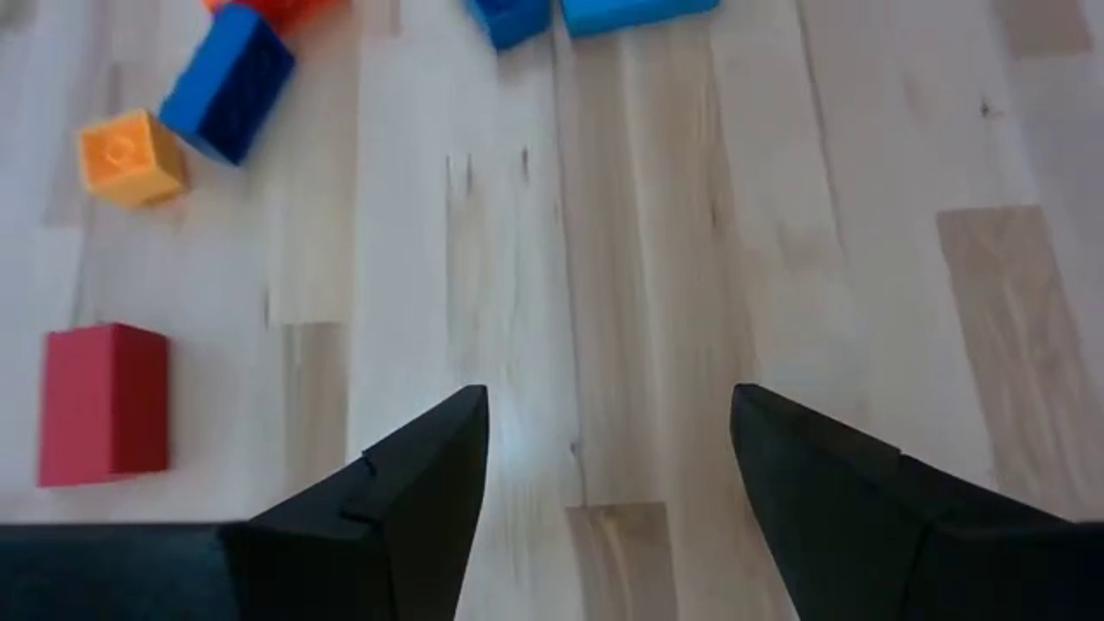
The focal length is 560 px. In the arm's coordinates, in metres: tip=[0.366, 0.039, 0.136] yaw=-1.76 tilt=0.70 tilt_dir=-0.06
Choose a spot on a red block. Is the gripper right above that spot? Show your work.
Red block: at (104, 402)
Going straight down, the gripper lands at: (615, 466)
Gap right in the image ~ -0.195 m
Gap up in the image ~ 0.021 m
Image right, in the arm's axes = (cos(yaw), sin(yaw)) = (cos(-1.76), sin(-1.76)) = (-0.188, -0.982)
Image up, in the arm's axes = (-sin(yaw), cos(yaw)) = (0.982, -0.188)
Move = gap right * image right + gap up * image up = -0.195 * (-0.188, -0.982) + 0.021 * (0.982, -0.188) = (0.057, 0.188) m
Goal = tip + move = (0.366, 0.039) + (0.057, 0.188) = (0.423, 0.227) m
Distance to move = sqrt(0.057**2 + 0.188**2) = 0.196 m
Lined up (within 0.02 m)? 0.196 >= 0.02, so no
